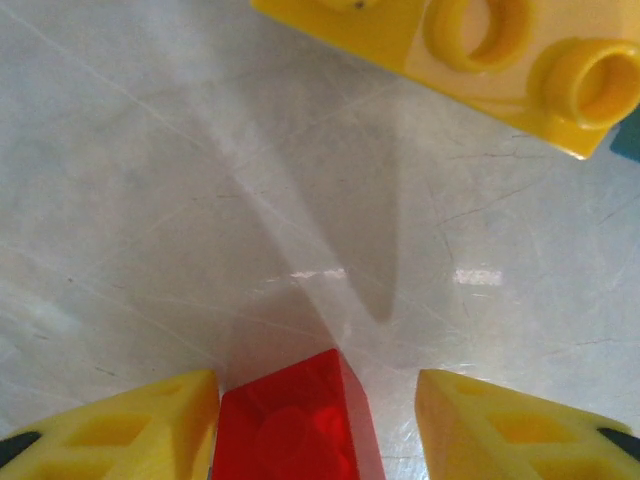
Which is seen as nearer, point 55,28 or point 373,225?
point 55,28

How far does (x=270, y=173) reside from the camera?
0.229 feet

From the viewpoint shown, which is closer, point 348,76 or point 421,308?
point 348,76

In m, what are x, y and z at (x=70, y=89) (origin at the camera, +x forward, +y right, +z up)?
(0.061, -0.038, 0.024)

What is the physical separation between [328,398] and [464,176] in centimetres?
5.1

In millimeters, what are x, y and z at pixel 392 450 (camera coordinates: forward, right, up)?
(115, 23, -62)

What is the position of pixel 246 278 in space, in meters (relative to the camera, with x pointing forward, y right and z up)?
(0.081, -0.014, -0.008)

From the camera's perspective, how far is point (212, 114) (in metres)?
0.064

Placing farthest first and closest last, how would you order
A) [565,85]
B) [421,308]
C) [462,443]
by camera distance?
[421,308], [462,443], [565,85]

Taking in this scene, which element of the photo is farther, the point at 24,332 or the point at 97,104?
the point at 24,332

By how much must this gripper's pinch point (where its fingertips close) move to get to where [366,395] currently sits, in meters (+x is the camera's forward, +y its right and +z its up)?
(0.009, 0.013, -0.005)

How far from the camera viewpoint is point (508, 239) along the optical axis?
0.081 m

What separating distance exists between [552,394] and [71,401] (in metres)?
0.126

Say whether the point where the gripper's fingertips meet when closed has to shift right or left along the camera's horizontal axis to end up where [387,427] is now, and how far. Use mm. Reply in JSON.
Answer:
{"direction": "right", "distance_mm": 20}

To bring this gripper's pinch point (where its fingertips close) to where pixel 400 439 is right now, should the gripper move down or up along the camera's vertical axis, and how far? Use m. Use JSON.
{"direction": "down", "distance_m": 0.022}

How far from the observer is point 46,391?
0.304 feet

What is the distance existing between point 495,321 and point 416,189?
4.1 cm

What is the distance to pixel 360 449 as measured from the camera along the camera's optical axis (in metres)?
0.077

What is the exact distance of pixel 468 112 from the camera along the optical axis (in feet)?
0.220

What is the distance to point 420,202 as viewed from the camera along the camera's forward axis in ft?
0.246

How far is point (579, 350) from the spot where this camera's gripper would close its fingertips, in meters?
0.068

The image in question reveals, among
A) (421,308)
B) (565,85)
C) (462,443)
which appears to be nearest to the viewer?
(565,85)

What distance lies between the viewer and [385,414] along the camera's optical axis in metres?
0.106

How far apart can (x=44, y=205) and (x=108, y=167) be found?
0.048ft

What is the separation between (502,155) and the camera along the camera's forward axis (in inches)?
2.81

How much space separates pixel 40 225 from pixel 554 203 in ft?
0.322
